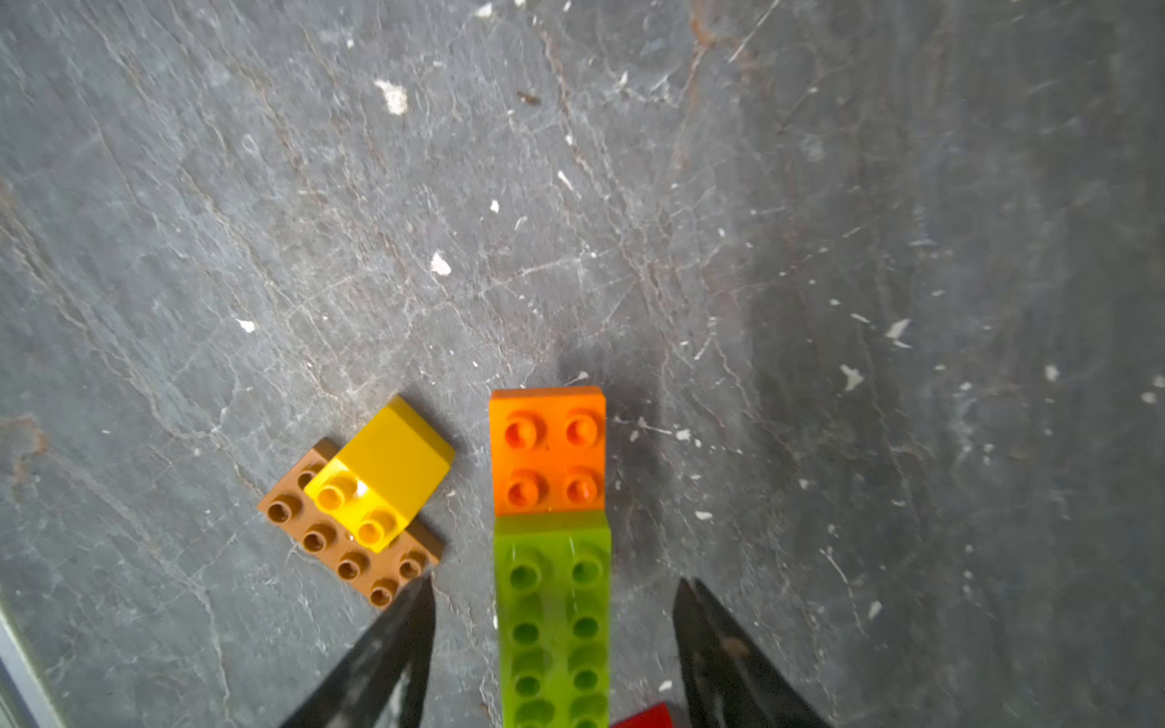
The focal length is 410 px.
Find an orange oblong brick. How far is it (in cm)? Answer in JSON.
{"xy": [548, 426], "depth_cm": 10.9}
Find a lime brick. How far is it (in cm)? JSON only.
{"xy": [552, 549], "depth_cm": 10.5}
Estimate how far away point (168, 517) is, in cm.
15.9
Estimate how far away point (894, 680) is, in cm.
20.0
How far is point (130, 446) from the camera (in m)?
0.152
